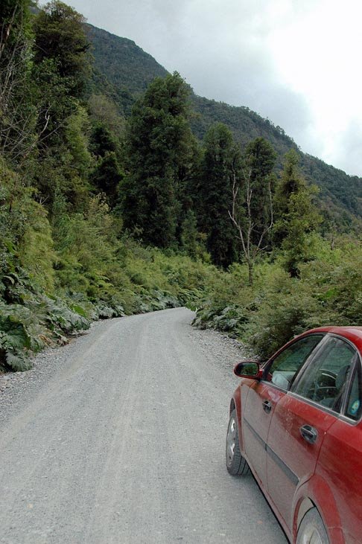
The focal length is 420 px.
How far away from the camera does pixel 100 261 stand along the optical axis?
2709cm

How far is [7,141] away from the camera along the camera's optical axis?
61.5 feet

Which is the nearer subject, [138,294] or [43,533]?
[43,533]

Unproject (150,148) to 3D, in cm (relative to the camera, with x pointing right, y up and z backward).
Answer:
(-323, 1323, -4488)

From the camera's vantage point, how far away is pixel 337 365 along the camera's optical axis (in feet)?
8.23

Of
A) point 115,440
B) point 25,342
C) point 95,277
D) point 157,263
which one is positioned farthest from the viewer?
point 157,263

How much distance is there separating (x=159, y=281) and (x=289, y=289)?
24.2 meters

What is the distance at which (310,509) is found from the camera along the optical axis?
2.13 metres

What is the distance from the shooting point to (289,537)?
2375mm

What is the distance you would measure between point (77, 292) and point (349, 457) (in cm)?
1920

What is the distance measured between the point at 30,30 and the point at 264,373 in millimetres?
22029

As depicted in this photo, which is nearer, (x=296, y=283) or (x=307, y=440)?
(x=307, y=440)

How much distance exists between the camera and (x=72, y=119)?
93.6 feet

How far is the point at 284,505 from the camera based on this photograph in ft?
8.36

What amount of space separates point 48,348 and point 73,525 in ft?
28.5

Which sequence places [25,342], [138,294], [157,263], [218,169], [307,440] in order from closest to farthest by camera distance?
[307,440]
[25,342]
[138,294]
[157,263]
[218,169]

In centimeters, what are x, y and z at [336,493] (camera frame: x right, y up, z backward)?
(70, -100, -190)

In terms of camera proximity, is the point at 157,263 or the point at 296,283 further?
the point at 157,263

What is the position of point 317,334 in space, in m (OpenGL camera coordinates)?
(0.97, -0.45, -2.99)

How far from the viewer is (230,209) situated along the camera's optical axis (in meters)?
49.8

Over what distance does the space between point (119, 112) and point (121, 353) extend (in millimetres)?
74609

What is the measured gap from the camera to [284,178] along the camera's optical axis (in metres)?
28.6

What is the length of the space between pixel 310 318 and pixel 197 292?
98.6 ft
